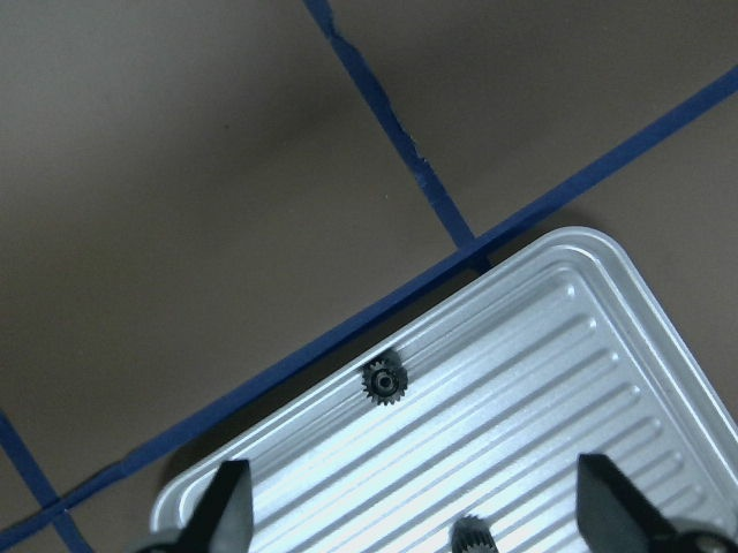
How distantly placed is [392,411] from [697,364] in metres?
0.146

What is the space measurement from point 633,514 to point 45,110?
0.963ft

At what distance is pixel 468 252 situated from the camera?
0.262 metres

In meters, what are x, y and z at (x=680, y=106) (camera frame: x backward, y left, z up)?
(-0.262, -0.151, 0.082)

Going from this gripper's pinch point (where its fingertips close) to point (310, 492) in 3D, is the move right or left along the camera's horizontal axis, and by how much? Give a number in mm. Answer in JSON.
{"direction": "left", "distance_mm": 43}

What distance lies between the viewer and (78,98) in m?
0.260

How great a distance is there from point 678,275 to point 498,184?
10.0 centimetres

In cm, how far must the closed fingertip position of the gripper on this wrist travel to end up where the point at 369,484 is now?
11.1

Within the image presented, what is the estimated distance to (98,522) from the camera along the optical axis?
0.264 m

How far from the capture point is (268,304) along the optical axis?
10.32 inches

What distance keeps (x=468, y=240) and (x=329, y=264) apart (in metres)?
0.070

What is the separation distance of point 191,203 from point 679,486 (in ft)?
0.910

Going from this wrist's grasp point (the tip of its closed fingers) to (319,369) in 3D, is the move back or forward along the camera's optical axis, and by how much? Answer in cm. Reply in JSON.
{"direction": "forward", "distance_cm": 10.3}

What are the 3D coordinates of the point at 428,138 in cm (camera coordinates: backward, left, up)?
(-26.1, -2.6, 6.6)

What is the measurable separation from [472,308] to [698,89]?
0.156 metres

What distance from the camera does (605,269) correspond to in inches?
10.15

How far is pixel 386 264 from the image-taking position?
0.859ft

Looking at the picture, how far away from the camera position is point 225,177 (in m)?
0.261

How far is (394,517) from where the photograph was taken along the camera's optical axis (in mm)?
261

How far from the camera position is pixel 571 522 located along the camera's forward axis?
262 mm

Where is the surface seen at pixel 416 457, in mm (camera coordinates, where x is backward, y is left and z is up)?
(-261, -20, -91)

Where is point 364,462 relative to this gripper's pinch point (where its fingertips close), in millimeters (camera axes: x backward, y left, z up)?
(-101, 16, -33)
